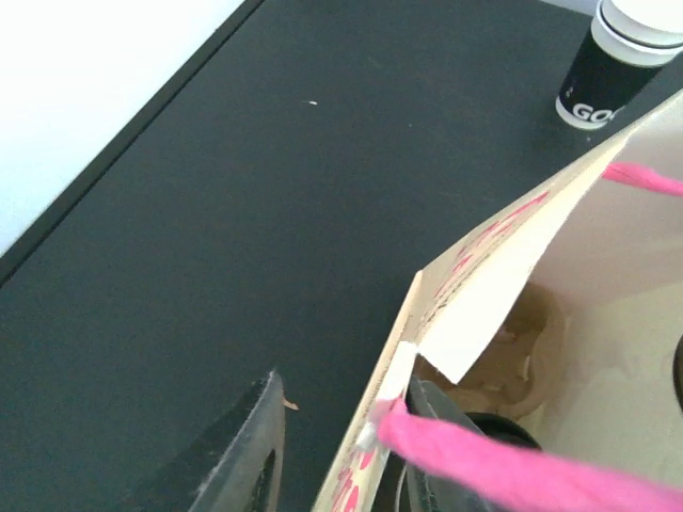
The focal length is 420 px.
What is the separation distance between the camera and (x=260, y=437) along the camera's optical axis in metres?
0.068

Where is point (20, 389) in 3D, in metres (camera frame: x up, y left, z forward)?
(-0.105, 0.257, 0.331)

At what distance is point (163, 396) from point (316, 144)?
281mm

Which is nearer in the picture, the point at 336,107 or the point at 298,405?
the point at 298,405

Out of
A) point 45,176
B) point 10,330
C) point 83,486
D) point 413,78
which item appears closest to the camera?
point 83,486

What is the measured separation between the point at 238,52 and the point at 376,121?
0.641ft

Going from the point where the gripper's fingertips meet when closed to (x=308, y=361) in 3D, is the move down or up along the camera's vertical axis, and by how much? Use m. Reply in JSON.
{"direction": "down", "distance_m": 0.051}

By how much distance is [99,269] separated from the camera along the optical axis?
377 mm

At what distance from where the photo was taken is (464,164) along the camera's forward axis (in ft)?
1.433

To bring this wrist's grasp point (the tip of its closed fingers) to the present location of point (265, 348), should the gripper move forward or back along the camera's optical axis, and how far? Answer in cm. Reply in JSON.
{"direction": "forward", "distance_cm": 25.3}

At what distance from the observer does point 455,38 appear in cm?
52.4

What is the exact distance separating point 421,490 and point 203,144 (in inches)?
17.05

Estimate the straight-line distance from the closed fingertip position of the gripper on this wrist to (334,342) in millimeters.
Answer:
259

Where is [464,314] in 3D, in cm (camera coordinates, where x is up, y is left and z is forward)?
(-1.2, -2.7, 9.3)

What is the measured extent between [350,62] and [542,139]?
23.9 centimetres

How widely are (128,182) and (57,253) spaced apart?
0.093 m

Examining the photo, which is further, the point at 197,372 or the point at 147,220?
the point at 147,220

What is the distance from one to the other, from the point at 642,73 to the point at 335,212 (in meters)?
0.314

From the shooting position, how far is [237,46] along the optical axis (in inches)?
20.08

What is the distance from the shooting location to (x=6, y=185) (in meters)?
0.384

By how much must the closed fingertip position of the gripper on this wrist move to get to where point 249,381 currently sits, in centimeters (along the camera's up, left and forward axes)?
(-6.5, 7.6, 24.1)

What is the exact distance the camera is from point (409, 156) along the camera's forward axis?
44.0cm

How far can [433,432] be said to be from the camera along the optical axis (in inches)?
2.61

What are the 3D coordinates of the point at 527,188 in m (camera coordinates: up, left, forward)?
(0.072, -0.189, 0.426)

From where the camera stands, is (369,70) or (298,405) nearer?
(298,405)

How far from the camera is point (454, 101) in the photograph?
0.476 meters

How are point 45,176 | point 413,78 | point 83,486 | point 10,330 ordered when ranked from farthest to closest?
point 413,78 > point 45,176 > point 10,330 > point 83,486
